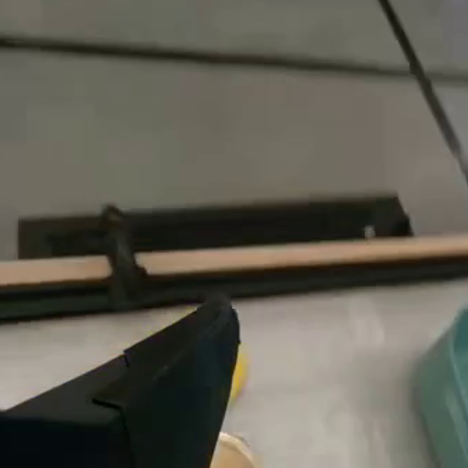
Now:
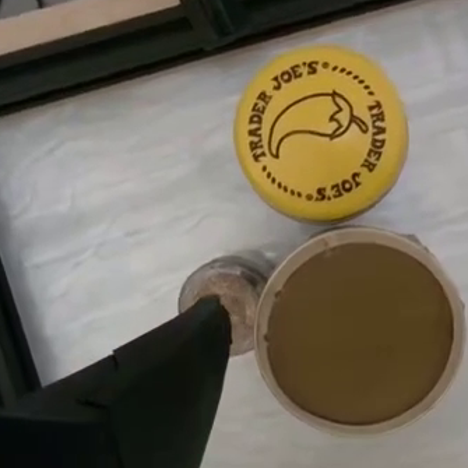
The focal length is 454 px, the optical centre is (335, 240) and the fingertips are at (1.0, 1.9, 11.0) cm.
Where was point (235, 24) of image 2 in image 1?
[141, 295]
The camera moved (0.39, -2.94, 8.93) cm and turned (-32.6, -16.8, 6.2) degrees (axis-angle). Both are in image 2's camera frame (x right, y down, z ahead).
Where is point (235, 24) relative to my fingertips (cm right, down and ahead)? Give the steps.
In image 1: (141, 295)
Lens distortion: small
Corrected for the turn = (141, 295) rotated by (32.6, 16.8, -6.2) degrees = (270, 41)
Parallax in x = 270 - 235 = 35 px
Pixels from centre = 270 - 335 = -65 px
Depth = (focal length × move right - pixels from centre × move ahead) / parallax = (454 × 0.39 - (-65) × 8.93) / 35 = (177.06 - (-580.45)) / 35 = 757.51 / 35 = 21.6 cm
Right of the camera = (x - centre x) × depth / focal length = (235 - 335) × 21.6 / 454 = -4.8 cm
Down from the camera = (y - centre y) × depth / focal length = (24 - 240) × 21.6 / 454 = -10.3 cm
Offset = (right, down, depth) - fingertips = (-4.8, -10.3, 21.6) - (1.0, 1.9, 11.0) = (-5.8, -12.2, 10.6) cm
Between the fingers? no
